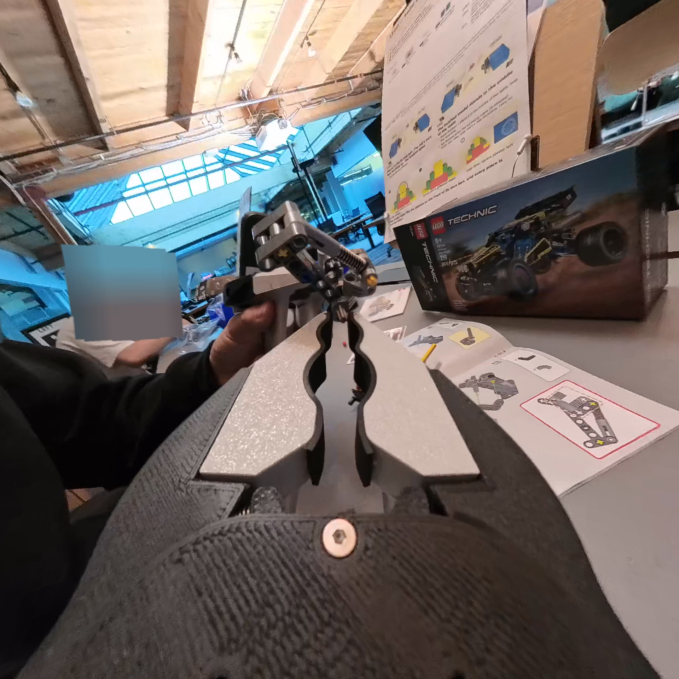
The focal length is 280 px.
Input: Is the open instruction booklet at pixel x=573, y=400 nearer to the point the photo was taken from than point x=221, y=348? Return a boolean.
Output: true
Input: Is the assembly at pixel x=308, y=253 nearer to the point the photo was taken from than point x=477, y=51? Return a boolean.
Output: true
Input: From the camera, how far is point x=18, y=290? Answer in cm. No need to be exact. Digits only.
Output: 461
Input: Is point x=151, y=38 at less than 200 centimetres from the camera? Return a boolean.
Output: false
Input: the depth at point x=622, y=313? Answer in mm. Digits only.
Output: 257
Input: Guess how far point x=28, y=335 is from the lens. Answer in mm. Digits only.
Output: 1531
